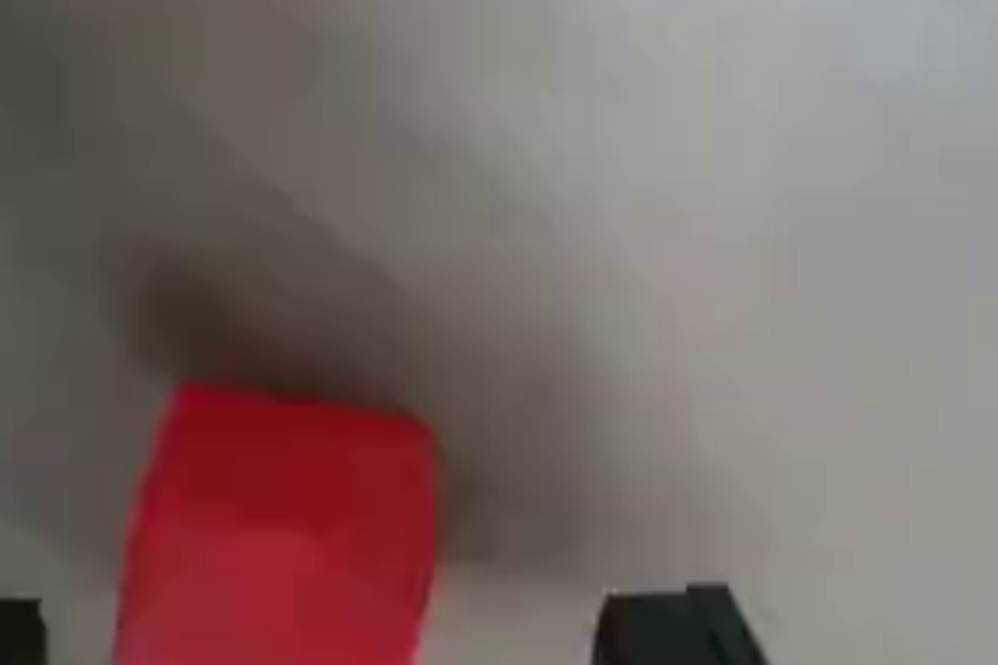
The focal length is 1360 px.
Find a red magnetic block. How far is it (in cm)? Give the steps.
Pixel: (285, 523)
Opposite edges: (128, 569), (422, 615)
Size in the image = √((422 − 128)² + (615 − 569)²) = 298 px
Physical size ≈ 3.3 cm
Distance from the camera = focal length × physical size ÷ size in the image = 1360 × 3.3 ÷ 298 = 15.1 cm
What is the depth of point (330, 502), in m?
0.158
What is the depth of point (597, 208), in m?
0.177
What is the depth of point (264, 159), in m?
0.174
